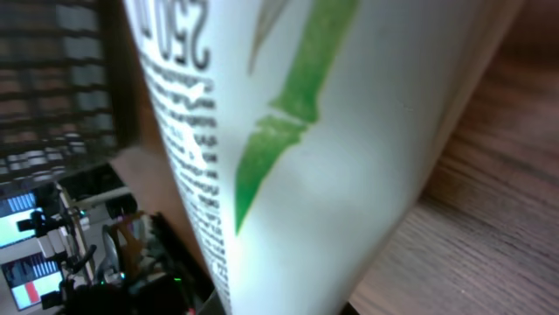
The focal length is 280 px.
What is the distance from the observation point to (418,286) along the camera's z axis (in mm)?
171

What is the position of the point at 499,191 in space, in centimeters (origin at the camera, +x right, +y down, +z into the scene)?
(10.3, 1.6, 13.0)

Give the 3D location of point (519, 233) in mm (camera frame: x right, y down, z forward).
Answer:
(111, 35, 128)

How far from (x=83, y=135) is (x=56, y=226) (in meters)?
2.360

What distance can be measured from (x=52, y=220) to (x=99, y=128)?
2.377 meters

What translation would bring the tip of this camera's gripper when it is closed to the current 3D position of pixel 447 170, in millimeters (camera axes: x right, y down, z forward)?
(87, -28, 49)

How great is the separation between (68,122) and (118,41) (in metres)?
0.142

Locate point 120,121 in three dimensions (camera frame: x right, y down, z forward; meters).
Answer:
(-0.259, -0.058, 0.466)

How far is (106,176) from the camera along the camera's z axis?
2.870 m

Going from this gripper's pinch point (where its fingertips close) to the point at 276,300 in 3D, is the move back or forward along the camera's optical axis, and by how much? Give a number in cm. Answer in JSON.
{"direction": "back", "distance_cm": 3.8}

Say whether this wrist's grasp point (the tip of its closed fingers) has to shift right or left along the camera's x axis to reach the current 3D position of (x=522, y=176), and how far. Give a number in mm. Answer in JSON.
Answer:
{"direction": "right", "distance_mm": 107}

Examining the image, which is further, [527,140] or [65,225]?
[65,225]

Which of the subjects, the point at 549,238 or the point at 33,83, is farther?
the point at 33,83

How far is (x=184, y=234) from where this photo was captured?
0.450 metres

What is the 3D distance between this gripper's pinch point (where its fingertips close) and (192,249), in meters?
0.385

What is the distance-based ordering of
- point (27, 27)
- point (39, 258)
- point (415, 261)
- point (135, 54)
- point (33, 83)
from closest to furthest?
point (415, 261)
point (27, 27)
point (33, 83)
point (135, 54)
point (39, 258)

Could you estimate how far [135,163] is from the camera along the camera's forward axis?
1.824ft

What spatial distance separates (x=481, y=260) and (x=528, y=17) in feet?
0.366

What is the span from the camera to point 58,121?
0.409 metres

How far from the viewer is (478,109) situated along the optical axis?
0.420 ft

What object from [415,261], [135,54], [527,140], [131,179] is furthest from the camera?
[131,179]

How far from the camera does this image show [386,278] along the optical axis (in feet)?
0.616

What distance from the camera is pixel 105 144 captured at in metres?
0.467

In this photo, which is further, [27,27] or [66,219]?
[66,219]

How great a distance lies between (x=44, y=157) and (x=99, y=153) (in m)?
0.071

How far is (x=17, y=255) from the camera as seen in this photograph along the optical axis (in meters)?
2.354

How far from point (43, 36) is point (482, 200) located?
47.8 cm
